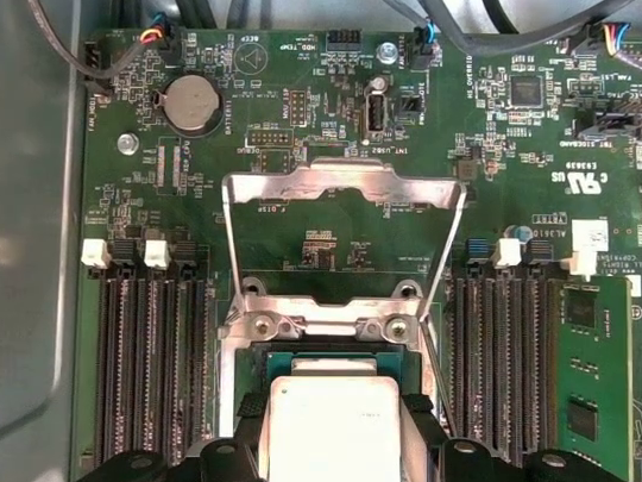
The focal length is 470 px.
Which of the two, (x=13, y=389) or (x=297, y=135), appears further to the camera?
(x=297, y=135)

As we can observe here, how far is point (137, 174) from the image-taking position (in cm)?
16.9

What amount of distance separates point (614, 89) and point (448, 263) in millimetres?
90

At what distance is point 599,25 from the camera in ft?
0.530

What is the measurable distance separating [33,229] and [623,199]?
203 millimetres

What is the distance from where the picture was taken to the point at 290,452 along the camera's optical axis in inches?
6.11

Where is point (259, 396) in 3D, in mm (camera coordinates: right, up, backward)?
(-19, -49, -150)

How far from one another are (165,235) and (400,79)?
0.337 feet

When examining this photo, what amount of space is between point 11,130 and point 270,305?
0.095m

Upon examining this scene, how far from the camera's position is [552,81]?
17.5 centimetres

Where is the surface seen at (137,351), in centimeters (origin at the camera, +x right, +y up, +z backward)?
(-6.5, -3.9, -16.4)

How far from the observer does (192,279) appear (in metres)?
0.164

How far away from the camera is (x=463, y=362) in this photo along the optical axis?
0.167 meters

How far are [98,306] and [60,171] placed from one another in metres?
0.048

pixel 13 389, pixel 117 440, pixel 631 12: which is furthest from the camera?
pixel 631 12

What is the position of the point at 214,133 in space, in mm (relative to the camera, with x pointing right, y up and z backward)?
(-39, 39, -170)

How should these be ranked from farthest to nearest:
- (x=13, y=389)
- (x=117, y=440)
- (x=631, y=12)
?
1. (x=631, y=12)
2. (x=117, y=440)
3. (x=13, y=389)

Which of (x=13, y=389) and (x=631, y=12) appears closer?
(x=13, y=389)

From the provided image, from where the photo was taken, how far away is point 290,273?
169mm

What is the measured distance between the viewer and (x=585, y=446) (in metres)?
0.150

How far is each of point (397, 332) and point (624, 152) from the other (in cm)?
10.7

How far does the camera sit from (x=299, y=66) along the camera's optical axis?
17.2 centimetres

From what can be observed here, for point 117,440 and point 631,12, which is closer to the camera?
point 117,440
